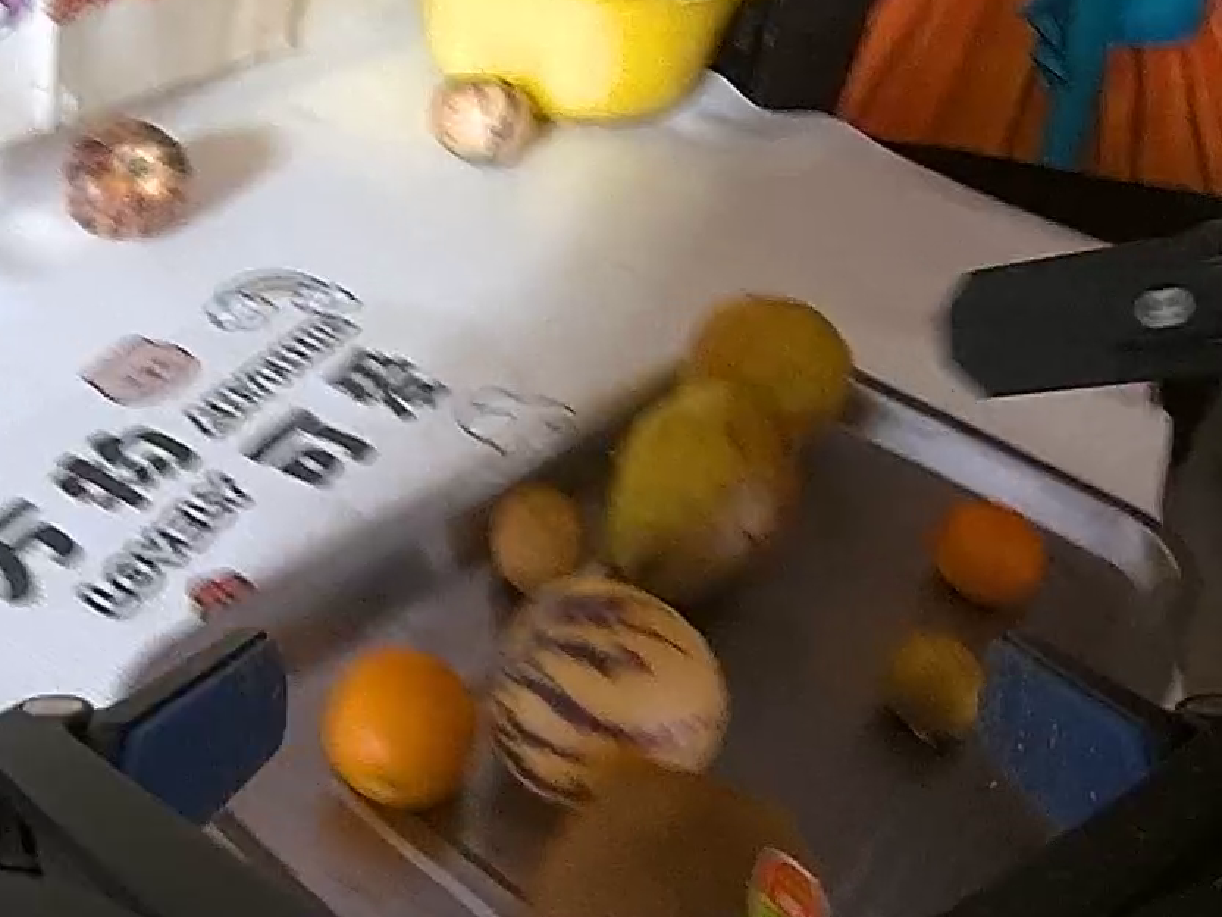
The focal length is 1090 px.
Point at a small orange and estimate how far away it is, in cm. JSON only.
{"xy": [992, 550], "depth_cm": 32.2}
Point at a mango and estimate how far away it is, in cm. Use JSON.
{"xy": [695, 481], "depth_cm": 29.4}
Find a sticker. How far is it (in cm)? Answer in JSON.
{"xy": [785, 894], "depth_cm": 17.8}
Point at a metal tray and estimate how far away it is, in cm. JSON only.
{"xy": [1092, 488], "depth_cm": 37.4}
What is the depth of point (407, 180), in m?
0.516
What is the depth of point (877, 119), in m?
1.018
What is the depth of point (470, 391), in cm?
37.9
